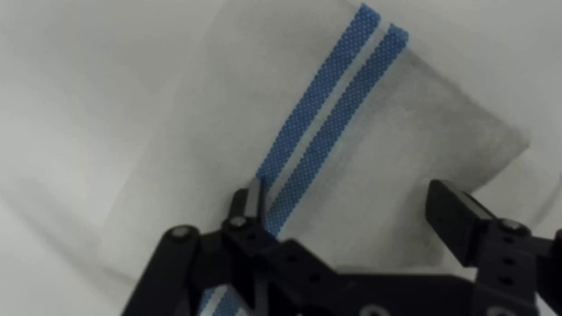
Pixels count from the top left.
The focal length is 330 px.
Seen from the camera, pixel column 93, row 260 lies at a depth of 183 millimetres.
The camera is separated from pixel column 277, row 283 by 93 millimetres.
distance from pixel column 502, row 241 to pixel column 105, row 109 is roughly 177 millimetres
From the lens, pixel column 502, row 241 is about 110 millimetres away.
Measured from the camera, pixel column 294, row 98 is 161 millimetres away.
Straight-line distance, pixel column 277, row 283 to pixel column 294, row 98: 94 millimetres.
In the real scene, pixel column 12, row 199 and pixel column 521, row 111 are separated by 265 millimetres, point to point.
